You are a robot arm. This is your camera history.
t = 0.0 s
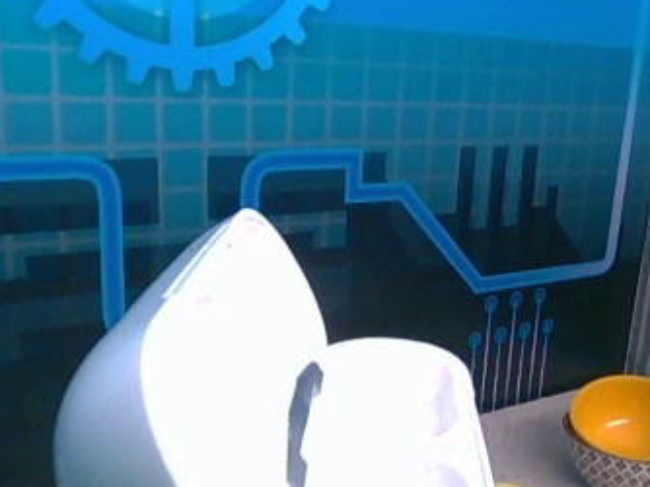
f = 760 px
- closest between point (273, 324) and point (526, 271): point (273, 324)
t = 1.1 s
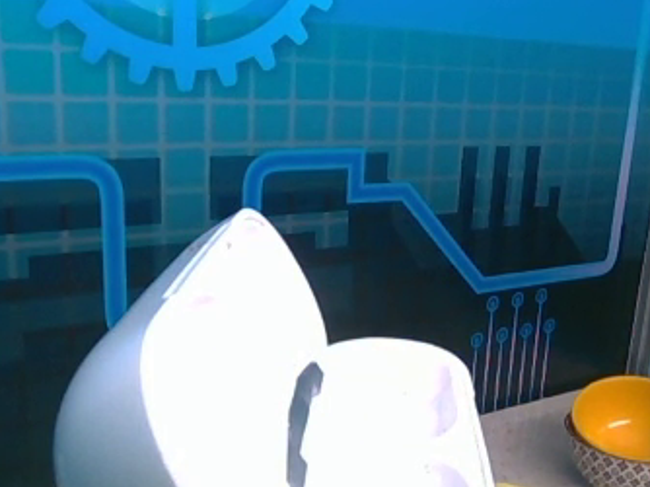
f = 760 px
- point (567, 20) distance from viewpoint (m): 0.774
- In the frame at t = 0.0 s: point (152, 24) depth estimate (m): 0.576
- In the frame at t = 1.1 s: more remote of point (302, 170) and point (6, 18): point (302, 170)
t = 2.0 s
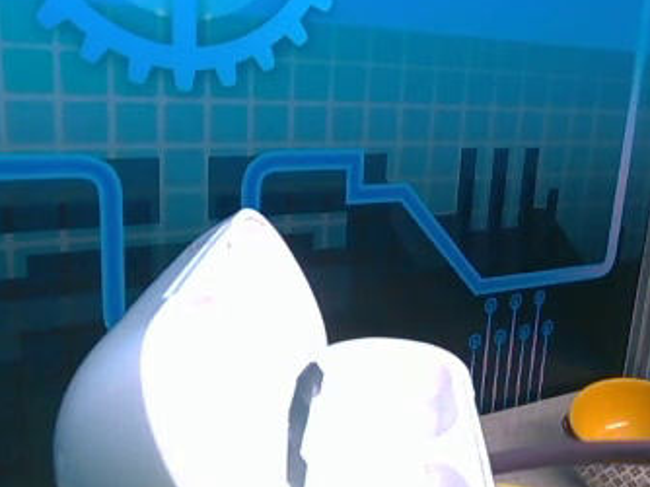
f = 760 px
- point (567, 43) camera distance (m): 0.782
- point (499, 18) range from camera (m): 0.731
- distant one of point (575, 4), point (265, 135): point (575, 4)
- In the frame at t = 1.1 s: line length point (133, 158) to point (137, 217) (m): 0.046
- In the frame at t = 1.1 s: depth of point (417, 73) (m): 0.699
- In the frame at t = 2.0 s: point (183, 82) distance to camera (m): 0.597
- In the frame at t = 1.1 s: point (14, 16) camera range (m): 0.529
